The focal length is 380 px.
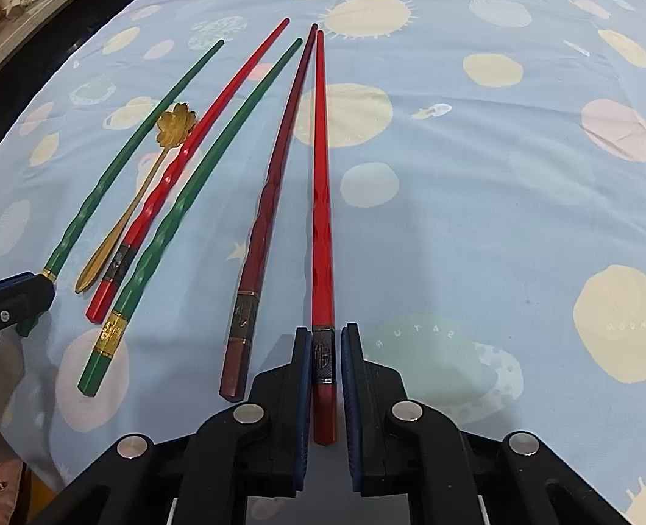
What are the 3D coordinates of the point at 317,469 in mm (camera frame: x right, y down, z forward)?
(-2, 67, 109)

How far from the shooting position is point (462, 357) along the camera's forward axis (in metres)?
0.118

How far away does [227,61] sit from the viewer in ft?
0.741

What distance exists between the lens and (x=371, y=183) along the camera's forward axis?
0.157 meters

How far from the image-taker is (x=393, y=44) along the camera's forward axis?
20.3 centimetres

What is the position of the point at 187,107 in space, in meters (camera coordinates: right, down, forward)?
(-0.084, -0.095, 0.209)

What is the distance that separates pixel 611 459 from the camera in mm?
88

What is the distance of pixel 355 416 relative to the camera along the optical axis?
0.253 ft

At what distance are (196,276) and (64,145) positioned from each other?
0.185 m

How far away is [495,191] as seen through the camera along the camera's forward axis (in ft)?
0.471

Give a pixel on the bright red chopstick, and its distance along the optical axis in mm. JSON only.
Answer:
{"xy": [321, 204], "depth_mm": 153}

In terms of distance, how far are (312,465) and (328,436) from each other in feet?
0.039

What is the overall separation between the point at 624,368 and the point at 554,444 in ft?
0.130

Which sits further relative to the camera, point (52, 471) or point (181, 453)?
point (52, 471)

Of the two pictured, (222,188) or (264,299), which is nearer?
(264,299)

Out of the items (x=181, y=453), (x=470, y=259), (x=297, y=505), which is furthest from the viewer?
(x=470, y=259)

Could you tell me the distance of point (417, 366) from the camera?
0.392ft

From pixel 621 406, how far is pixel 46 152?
377mm
